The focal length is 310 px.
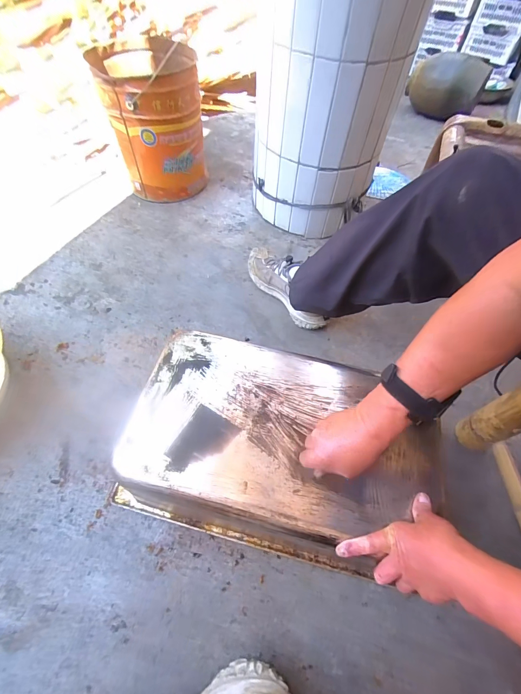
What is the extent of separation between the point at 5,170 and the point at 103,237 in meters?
1.754

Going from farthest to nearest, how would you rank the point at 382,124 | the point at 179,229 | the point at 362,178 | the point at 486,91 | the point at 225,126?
the point at 486,91
the point at 225,126
the point at 179,229
the point at 362,178
the point at 382,124

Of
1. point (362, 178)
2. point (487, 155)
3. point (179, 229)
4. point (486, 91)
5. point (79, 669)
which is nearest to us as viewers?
point (487, 155)

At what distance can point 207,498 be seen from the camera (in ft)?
1.453

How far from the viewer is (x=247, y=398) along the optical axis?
52.3 centimetres

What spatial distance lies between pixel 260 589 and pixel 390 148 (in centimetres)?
147.0

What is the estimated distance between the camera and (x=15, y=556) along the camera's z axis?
1.711 feet

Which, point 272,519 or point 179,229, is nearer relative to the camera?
point 272,519

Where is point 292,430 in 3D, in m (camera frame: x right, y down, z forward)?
(0.052, 0.133, 0.498)

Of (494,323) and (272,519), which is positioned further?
(272,519)

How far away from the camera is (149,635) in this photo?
48.1cm

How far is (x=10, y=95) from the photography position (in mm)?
1801

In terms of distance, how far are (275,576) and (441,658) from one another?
277 millimetres

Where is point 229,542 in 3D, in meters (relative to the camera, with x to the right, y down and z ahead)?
(-0.055, 0.346, 0.550)

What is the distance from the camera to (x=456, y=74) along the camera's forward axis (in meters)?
1.515

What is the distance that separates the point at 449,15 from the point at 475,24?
0.448ft

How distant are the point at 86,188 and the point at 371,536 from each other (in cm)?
220.7

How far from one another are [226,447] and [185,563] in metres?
0.236

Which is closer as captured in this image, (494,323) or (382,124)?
(494,323)

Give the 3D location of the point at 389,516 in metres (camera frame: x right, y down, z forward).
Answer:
(0.182, 0.239, 0.439)

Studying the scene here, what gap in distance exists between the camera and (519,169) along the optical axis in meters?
0.348

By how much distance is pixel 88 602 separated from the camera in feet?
1.634

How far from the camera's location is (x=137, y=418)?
0.494 metres
